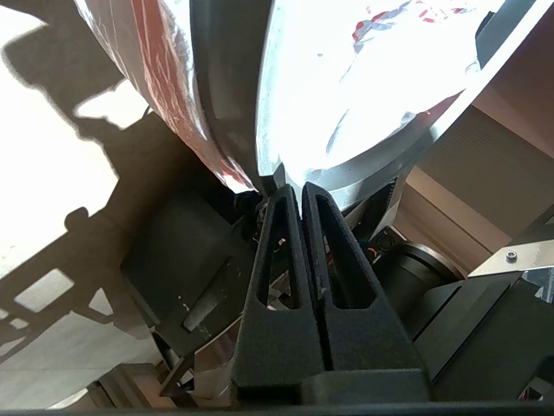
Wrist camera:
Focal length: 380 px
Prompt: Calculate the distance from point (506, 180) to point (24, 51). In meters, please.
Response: I'd say 1.183m.

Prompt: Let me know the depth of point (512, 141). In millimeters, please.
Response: About 1071mm.

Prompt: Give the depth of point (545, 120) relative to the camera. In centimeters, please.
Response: Depth: 108.2cm.

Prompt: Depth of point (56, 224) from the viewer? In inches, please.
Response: 19.8in, roughly.

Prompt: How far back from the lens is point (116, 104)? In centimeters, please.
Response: About 44.0cm.

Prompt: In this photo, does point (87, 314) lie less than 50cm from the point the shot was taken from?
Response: No.

